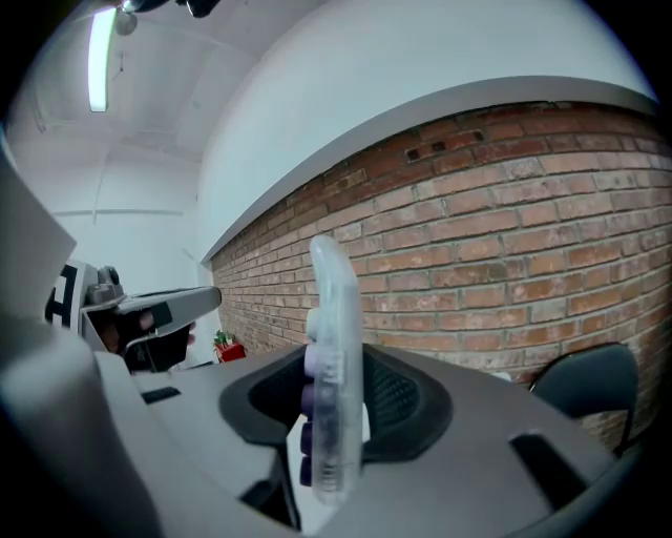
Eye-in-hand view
Taking the calculator at (334, 337) as the closer one, how much farther is the spot at pixel (313, 149)?
a. 11.8 inches
b. 111.5 inches
c. 52.7 inches
d. 24.9 inches
a.
Give me the range from the camera to the spot at pixel (218, 333).
a. 26.2 inches
b. 49.8 inches
b.
How much depth separates the spot at pixel (400, 174) from the spot at pixel (242, 349)?
a. 16.5 inches
b. 8.4 inches
c. 4.3 inches
d. 32.1 inches
d.
Is the spot at pixel (232, 154) or is the spot at pixel (420, 193) the farther one from the camera?
a. the spot at pixel (420, 193)
b. the spot at pixel (232, 154)
b.
Estimate how far from the lens the spot at pixel (410, 364) is.
a. 2.9 inches
b. 4.5 inches
c. 1.8 inches
d. 7.1 inches
a.
